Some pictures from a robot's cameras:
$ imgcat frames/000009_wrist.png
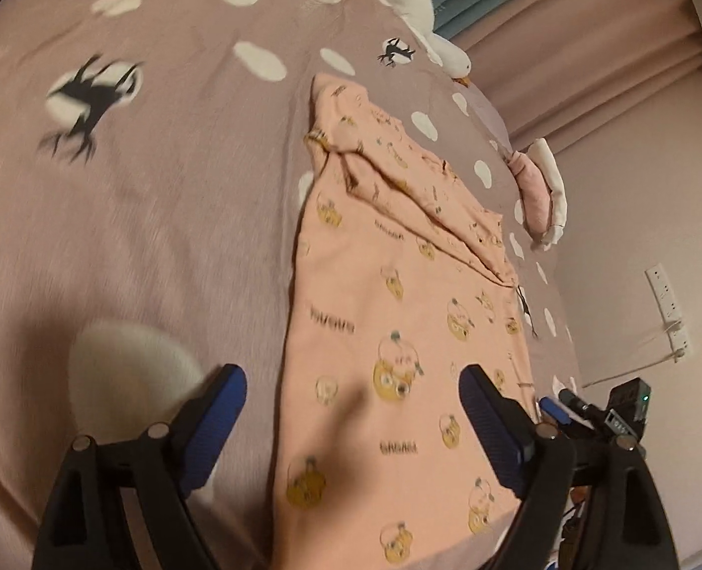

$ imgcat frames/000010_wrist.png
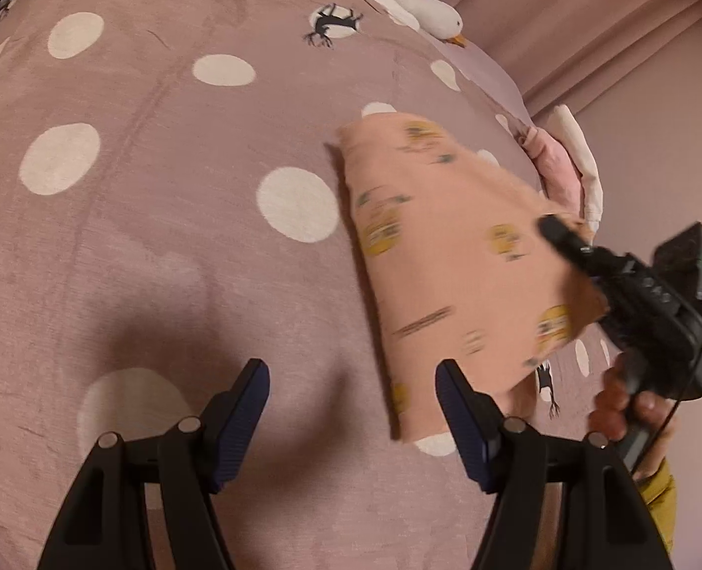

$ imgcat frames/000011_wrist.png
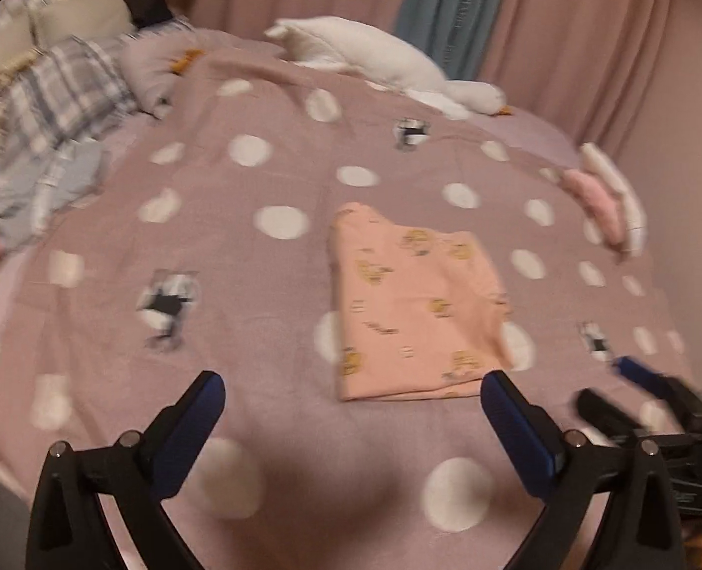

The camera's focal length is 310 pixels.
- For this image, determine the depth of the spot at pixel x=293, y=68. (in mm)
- 514mm.
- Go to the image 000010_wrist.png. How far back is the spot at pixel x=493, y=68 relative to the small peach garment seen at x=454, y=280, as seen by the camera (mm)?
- 629mm.
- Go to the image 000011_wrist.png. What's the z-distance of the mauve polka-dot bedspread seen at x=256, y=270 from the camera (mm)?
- 341mm.
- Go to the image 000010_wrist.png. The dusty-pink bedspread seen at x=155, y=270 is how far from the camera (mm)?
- 140mm.
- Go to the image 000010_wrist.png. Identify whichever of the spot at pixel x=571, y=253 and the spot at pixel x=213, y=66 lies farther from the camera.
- The spot at pixel x=213, y=66.
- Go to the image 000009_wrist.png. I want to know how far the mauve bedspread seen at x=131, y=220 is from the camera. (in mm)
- 107mm.
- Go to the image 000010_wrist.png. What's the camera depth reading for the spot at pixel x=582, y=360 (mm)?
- 413mm.
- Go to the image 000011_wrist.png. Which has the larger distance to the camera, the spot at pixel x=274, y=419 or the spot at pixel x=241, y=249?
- The spot at pixel x=241, y=249.
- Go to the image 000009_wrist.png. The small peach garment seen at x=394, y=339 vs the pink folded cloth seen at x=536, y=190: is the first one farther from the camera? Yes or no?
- No.
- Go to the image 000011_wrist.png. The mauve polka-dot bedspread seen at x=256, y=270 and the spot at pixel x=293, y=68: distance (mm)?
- 471mm.
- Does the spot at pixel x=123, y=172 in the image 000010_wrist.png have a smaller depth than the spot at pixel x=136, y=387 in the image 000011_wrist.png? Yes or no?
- Yes.
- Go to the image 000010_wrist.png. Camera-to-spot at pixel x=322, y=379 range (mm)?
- 171mm.
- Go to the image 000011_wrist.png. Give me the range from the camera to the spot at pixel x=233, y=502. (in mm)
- 181mm.
